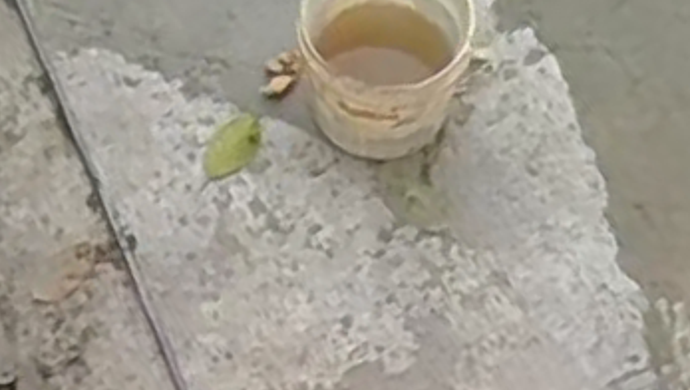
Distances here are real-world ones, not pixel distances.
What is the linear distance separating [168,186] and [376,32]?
0.338 m

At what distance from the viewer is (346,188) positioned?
1428 millimetres

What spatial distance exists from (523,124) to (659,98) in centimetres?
19.3

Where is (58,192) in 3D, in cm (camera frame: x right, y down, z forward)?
(-36.0, -0.4, 141.3)

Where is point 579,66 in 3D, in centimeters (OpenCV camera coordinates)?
(32.1, -17.6, 155.5)

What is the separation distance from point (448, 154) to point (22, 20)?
0.610 m

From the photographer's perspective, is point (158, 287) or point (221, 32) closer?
point (158, 287)

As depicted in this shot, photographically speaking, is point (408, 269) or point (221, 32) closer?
point (408, 269)

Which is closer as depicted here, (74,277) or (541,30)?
(74,277)

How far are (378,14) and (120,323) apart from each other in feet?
1.690

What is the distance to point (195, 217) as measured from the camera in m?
1.402

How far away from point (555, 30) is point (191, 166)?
544mm

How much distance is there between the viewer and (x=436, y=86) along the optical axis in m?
1.326

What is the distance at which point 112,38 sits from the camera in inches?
60.40

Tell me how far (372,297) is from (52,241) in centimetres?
39.7

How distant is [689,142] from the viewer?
149.8cm

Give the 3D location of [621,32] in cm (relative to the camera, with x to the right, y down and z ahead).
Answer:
(38.5, -22.6, 158.2)

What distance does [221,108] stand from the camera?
148.3cm

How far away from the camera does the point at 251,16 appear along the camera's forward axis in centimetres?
156.1

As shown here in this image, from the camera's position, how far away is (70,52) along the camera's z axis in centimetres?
151.7

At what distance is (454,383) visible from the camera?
1309 mm
